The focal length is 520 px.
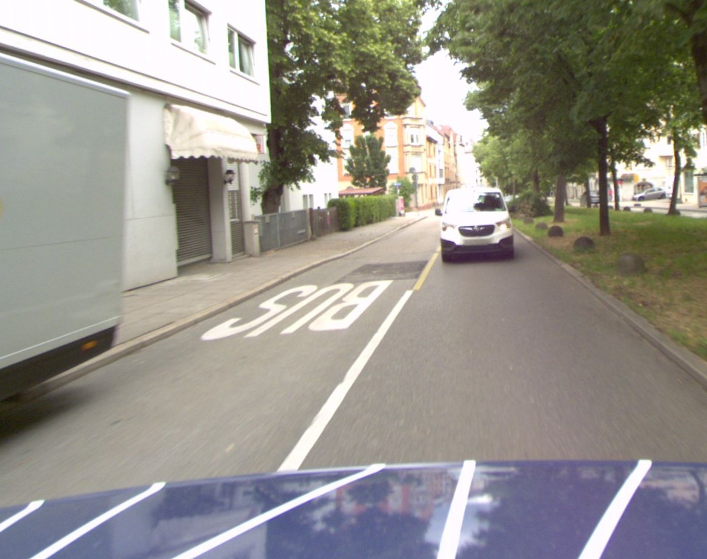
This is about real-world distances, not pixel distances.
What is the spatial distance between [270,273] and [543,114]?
8.07 m

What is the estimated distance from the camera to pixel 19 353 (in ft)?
14.6

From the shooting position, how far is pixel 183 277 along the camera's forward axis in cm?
1334

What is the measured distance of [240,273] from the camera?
1341 cm

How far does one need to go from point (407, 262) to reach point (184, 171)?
6.17 meters

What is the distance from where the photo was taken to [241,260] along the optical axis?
52.5 feet

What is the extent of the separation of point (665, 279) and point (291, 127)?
1842 cm

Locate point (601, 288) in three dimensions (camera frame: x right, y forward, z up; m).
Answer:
(3.80, 7.49, -0.19)

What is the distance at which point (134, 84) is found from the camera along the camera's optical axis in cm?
1053

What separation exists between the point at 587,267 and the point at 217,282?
7.83 metres

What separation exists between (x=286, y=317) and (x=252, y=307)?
53.3 inches

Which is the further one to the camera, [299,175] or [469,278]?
[299,175]

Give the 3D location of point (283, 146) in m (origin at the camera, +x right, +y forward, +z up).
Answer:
(-2.84, 22.60, 5.65)

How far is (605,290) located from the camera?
24.4 feet

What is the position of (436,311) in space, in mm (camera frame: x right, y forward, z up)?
(1251, 7766, -488)

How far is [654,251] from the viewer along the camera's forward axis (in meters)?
10.1

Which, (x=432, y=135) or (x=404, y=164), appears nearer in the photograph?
(x=404, y=164)

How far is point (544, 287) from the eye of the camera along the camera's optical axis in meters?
8.66

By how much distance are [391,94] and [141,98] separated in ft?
41.1

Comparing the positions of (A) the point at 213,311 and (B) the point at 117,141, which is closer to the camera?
(B) the point at 117,141

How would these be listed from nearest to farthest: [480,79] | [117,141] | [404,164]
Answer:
[117,141] < [480,79] < [404,164]

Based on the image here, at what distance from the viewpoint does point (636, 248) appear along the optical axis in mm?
10593

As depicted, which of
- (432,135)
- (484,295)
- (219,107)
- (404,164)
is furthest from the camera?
(432,135)
